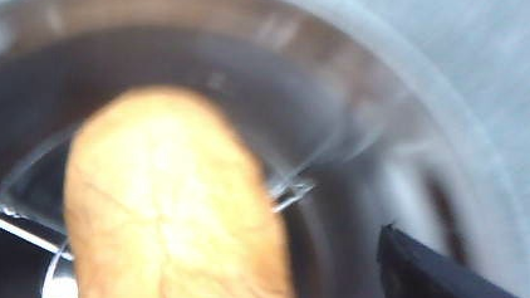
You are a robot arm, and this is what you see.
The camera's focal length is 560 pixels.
the orange-brown potato at x=180, y=252 range from camera:
12.2 centimeters.
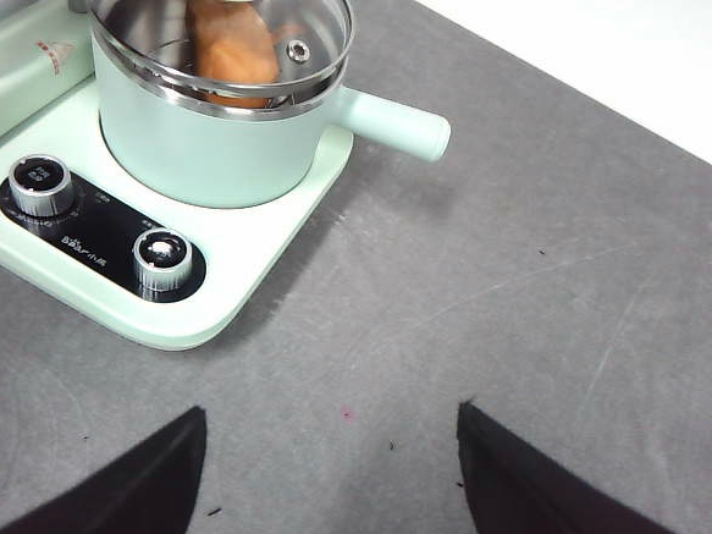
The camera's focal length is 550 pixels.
the steamer at x=211, y=136 range from camera:
31.7 centimeters.
